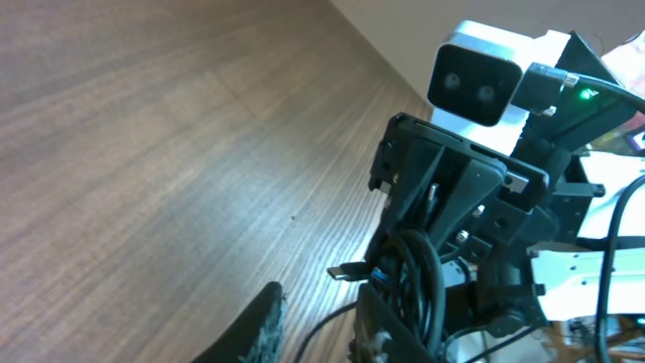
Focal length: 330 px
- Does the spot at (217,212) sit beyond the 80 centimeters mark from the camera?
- no
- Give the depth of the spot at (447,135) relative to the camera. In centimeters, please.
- 19.0 centimeters
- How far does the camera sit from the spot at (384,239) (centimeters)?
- 16.5 centimeters
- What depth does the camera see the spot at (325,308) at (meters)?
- 0.387 meters
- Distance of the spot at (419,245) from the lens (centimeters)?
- 14.9 centimeters
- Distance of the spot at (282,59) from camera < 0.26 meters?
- no
